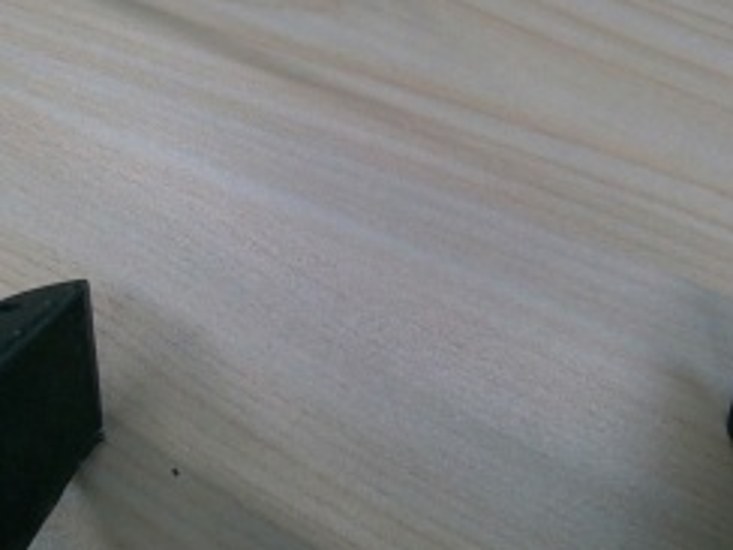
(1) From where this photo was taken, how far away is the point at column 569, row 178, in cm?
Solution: It's 14.1 cm away.
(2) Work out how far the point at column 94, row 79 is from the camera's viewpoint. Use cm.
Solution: I'd say 15.2 cm.
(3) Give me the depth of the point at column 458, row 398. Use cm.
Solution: About 12.0 cm from the camera.
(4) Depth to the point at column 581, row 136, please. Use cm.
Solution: Roughly 14.6 cm from the viewpoint.
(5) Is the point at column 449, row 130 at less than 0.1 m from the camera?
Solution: no
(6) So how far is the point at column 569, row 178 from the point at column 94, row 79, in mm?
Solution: Somewhere around 112 mm.
